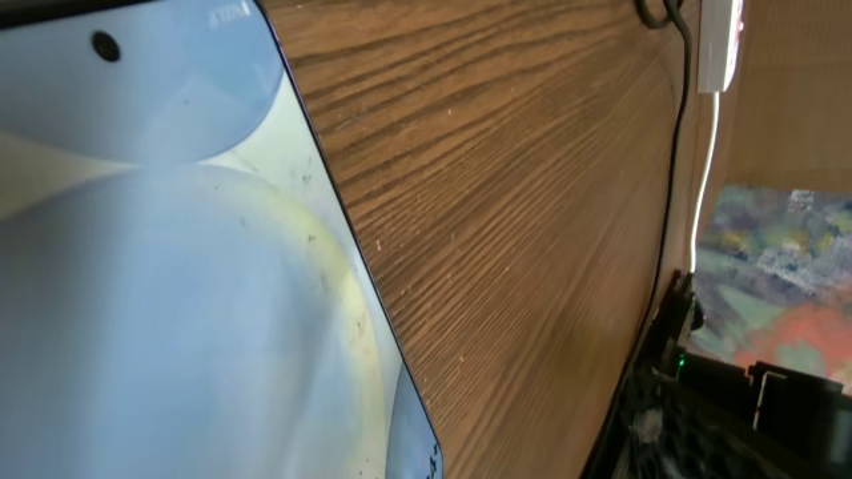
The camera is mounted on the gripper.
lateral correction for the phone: left
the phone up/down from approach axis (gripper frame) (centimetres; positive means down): -2
